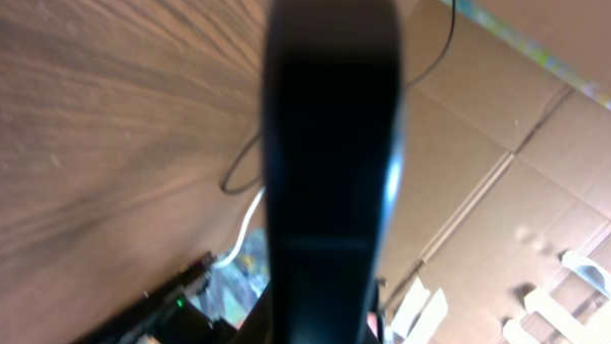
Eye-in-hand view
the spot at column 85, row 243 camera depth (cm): 23.4
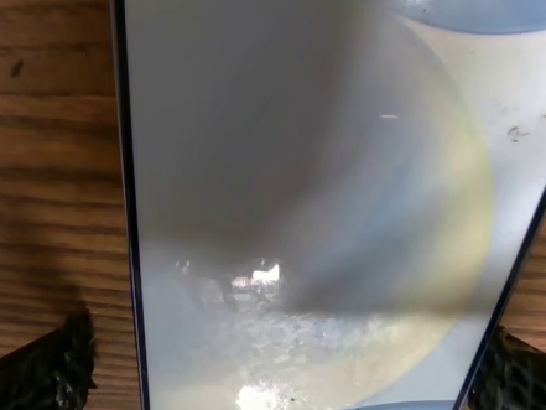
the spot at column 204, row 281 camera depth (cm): 8.6
